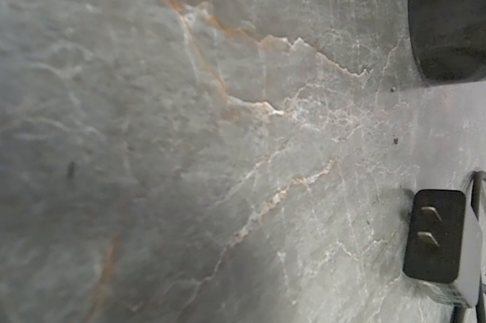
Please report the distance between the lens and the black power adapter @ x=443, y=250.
19cm
